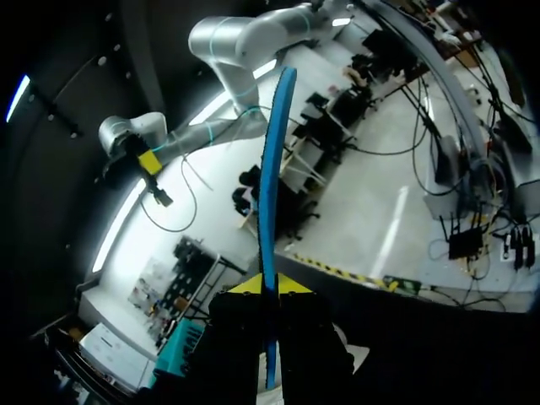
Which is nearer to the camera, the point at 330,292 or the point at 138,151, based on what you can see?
the point at 138,151

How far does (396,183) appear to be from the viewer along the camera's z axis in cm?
132.9

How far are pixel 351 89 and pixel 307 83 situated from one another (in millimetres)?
1492

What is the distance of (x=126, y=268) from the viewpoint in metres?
2.415

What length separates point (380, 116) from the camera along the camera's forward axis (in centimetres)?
241.5

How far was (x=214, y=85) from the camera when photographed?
290.5cm

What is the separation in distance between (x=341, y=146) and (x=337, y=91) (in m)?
2.084

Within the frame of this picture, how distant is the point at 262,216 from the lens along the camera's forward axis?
0.084 meters

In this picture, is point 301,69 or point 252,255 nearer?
point 252,255

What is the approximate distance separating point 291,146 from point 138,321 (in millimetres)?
4732

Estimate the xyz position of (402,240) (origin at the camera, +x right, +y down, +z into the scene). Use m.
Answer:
(0.866, 0.223, 0.928)

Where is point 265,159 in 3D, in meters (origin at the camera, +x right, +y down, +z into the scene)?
(-0.002, -0.021, 0.079)

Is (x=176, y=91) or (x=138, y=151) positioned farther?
(x=176, y=91)

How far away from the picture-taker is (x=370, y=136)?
2.363 m

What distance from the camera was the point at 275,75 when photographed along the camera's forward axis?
3745 mm

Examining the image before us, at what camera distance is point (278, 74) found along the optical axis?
3771mm

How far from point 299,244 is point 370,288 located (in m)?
2.112

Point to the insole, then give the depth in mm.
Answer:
(272,169), 78 mm
